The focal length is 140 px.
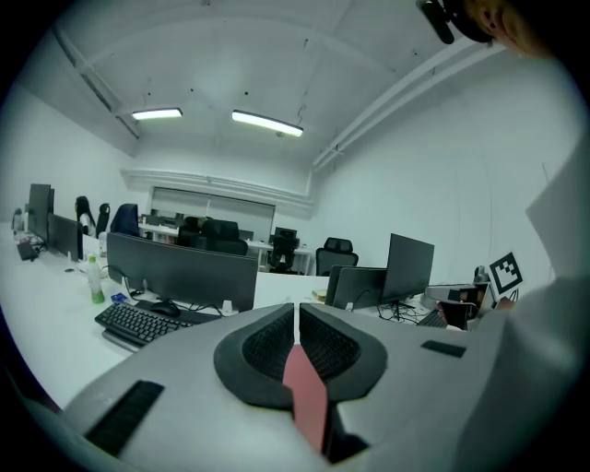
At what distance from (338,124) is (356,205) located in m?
1.654

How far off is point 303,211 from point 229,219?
1.990 m

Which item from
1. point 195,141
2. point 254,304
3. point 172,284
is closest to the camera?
point 172,284

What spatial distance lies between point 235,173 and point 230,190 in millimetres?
432

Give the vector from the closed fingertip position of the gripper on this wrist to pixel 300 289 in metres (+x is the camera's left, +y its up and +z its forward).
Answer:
(-0.026, -0.329, 0.814)

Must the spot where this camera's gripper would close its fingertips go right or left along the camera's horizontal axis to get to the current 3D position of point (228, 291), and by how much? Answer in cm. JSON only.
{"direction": "left", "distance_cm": 29.3}

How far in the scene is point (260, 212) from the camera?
357.4 cm

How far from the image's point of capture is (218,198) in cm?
324.4

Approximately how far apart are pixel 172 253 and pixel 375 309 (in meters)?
1.094

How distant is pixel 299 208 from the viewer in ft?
12.197

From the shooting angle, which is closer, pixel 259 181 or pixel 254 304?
pixel 254 304

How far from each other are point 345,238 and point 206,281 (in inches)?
87.36

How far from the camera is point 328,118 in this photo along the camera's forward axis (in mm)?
2112

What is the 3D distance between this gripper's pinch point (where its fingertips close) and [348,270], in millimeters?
623

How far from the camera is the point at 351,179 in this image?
2346mm

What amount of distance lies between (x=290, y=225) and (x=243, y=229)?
124.4cm

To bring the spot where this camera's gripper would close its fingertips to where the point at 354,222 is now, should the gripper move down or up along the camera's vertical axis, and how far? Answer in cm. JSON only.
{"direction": "up", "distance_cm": 25.5}

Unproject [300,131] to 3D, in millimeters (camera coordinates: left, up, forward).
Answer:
(-63, 1663, 1923)

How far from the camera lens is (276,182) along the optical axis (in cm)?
339.2

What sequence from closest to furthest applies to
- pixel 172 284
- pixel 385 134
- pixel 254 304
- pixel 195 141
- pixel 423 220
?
pixel 172 284 < pixel 254 304 < pixel 423 220 < pixel 385 134 < pixel 195 141

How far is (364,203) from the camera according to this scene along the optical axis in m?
1.982

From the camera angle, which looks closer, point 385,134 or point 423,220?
point 423,220

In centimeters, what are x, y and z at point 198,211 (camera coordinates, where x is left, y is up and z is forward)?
(251.3, 60.5, 313.4)

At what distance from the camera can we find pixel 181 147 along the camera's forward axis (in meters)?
2.584

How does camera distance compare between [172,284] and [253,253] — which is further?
[253,253]

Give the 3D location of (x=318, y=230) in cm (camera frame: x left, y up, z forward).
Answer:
(-54.5, 12.0, 334.0)

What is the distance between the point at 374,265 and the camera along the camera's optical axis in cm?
165.5
